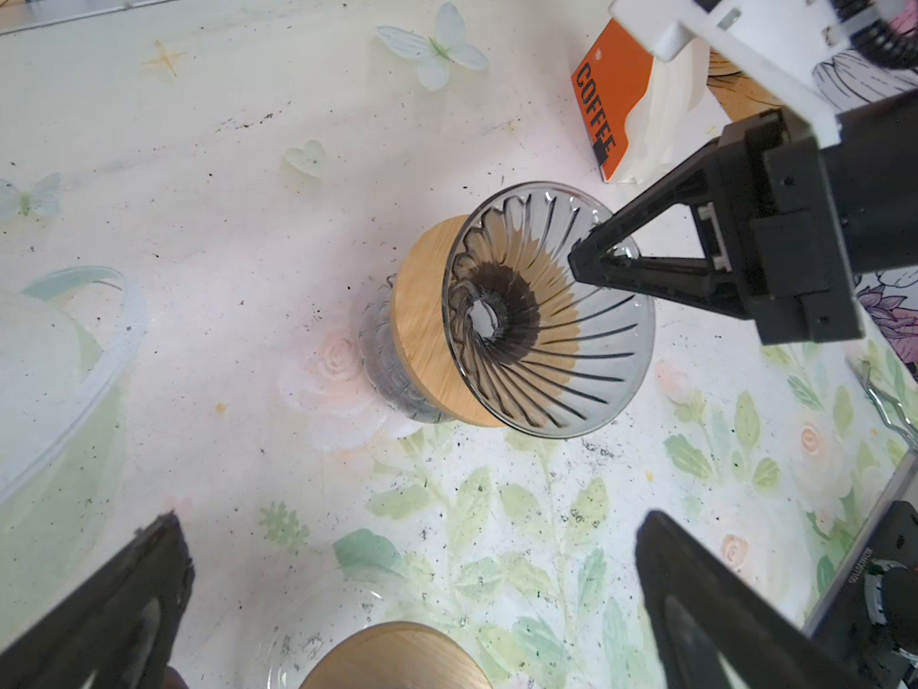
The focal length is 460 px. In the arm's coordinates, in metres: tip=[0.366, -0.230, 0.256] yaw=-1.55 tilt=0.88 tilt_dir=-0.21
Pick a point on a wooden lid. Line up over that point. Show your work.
Wooden lid: pixel (419, 285)
Spot straight below the gripper: (312, 500)
Gap right in the picture ~ 0.041 m
Gap up in the picture ~ 0.106 m
Picture right, in the arm's axes = (cos(yaw), sin(yaw)) = (cos(-1.55), sin(-1.55)) = (0.021, -1.000)
Picture up, in the arm's axes = (-sin(yaw), cos(yaw)) = (1.000, 0.021)
Move = gap right * picture right + gap up * picture up = 0.041 * (0.021, -1.000) + 0.106 * (1.000, 0.021) = (0.107, -0.039) m
Goal = tip + move = (0.366, -0.230) + (0.107, -0.039) = (0.473, -0.269) m
Length of the move = sqrt(0.107**2 + (-0.039)**2) = 0.114 m
Already lined up (within 0.02 m)? 0.114 >= 0.02, so no
